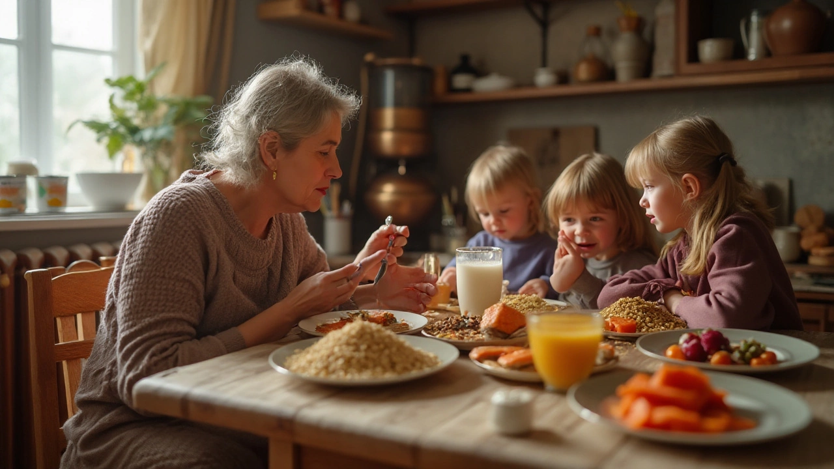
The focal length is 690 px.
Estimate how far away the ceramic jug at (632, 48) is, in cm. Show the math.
Edges: (623, 14), (634, 79)
Real size ≈ 31.2 cm
Size in pixels = √((634 − 623)² + (79 − 14)²) = 66 px
Distance from the camera = focal length × real size ÷ size in pixels = 690 × 31.2 ÷ 66 = 326.2 cm
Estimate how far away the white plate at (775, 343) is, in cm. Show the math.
Edges: (636, 343), (817, 358)
Real size ≈ 32.3 cm
Size in pixels = √((817 − 636)² + (358 − 343)²) = 182 px
Distance from the camera = focal length × real size ÷ size in pixels = 690 × 32.3 ÷ 182 = 122.5 cm
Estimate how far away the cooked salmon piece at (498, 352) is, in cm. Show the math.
Edges: (469, 355), (522, 348)
Real size ≈ 9.0 cm
Size in pixels = √((522 − 469)² + (355 − 348)²) = 53 px
Distance from the camera = focal length × real size ÷ size in pixels = 690 × 9.0 ÷ 53 = 117.2 cm
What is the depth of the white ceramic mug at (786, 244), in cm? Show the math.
Edges: (786, 226), (786, 263)
Real size ≈ 15.7 cm
Size in pixels = 263 − 226 = 37 px
Distance from the camera = focal length × real size ÷ size in pixels = 690 × 15.7 ÷ 37 = 292.8 cm
